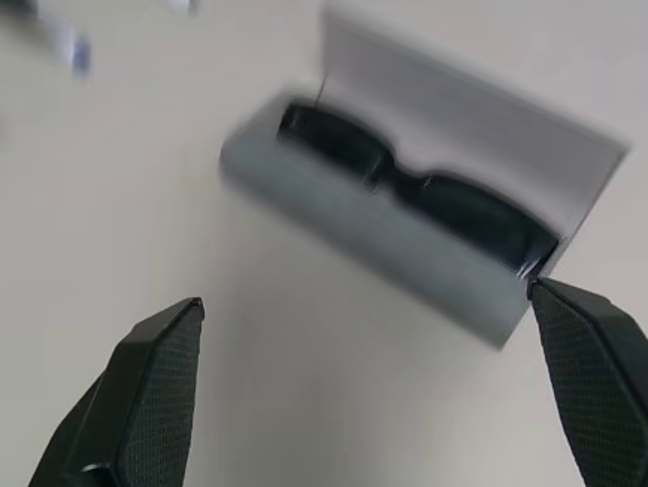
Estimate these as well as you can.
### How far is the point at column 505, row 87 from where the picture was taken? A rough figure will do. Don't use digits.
thirteen inches

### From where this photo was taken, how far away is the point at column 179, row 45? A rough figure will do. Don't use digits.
fourteen inches

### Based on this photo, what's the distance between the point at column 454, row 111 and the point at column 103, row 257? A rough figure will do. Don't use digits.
seven inches

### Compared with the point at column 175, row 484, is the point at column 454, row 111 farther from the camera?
yes

